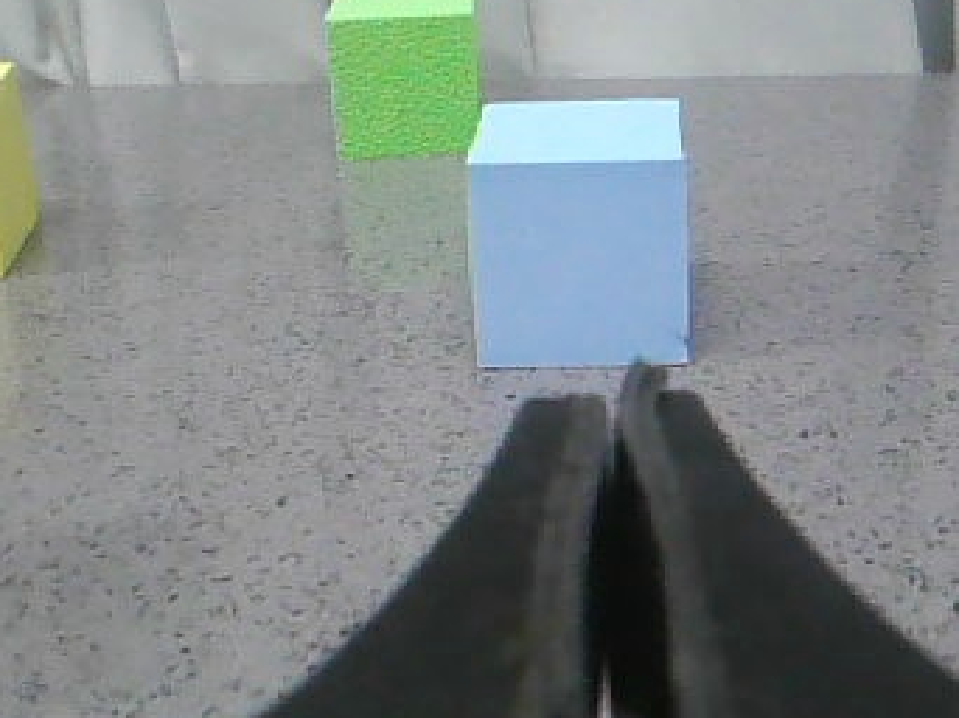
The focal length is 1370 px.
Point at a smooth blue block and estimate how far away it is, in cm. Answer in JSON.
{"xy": [581, 231], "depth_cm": 37.3}
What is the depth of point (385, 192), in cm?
54.2
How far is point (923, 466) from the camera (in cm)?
32.9
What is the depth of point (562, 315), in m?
0.381
